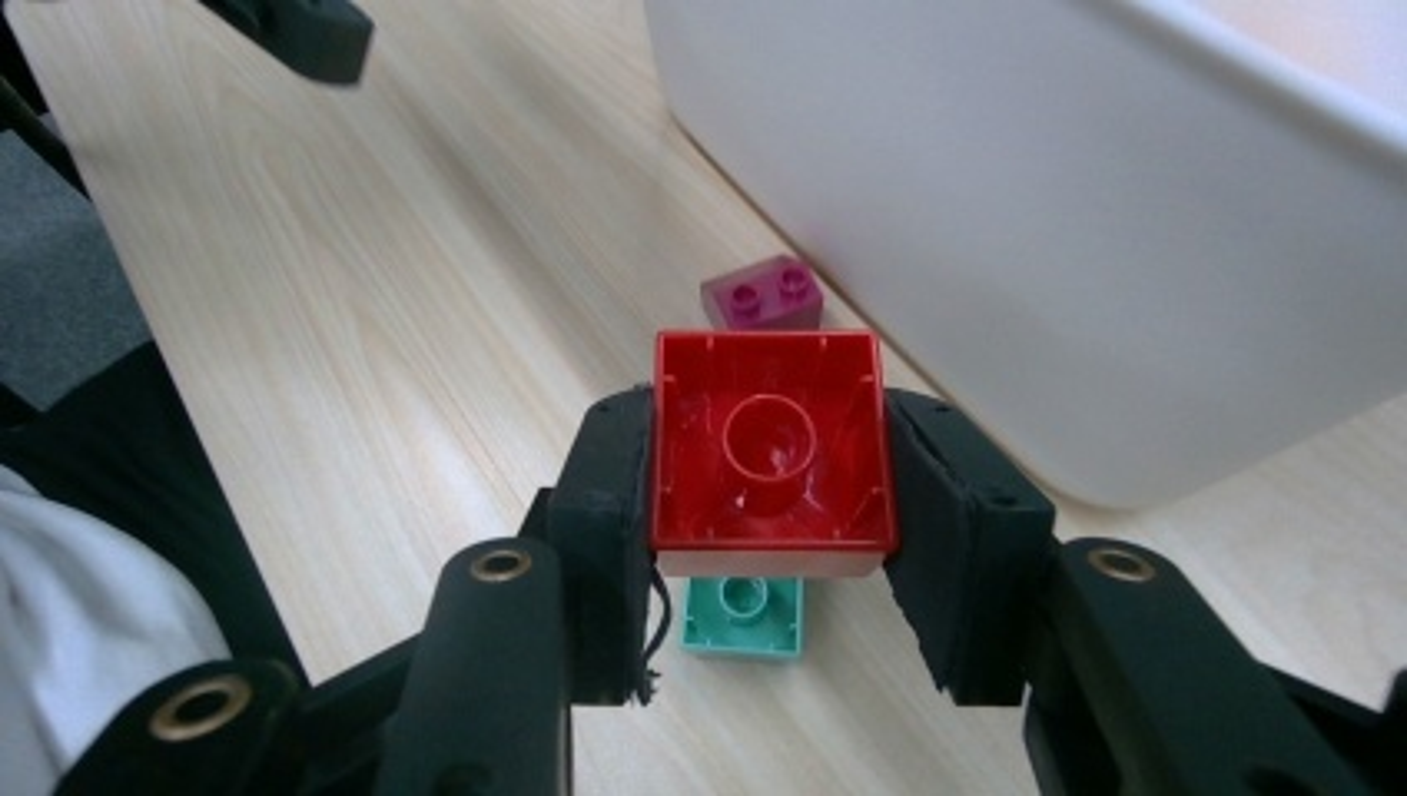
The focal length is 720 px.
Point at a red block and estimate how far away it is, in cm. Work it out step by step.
Pixel: (814, 472)
Endpoints: (774, 333), (774, 575)
Apparent size = 575 − 333 = 242 px
True size ≈ 3.2 cm
Distance = focal length × true size / apparent size = 720 × 3.2 / 242 = 9.5 cm
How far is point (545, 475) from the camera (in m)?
0.236
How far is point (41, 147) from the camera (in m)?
0.329
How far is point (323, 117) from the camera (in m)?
0.317
